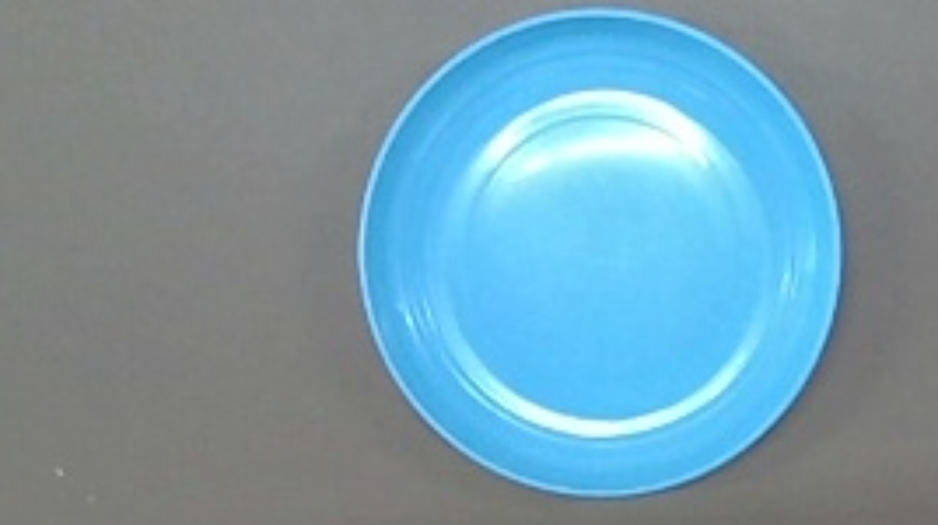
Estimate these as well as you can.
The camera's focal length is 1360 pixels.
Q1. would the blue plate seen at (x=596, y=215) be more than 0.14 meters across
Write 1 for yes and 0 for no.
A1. 1

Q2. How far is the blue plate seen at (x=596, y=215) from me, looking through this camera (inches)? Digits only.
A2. 22.5

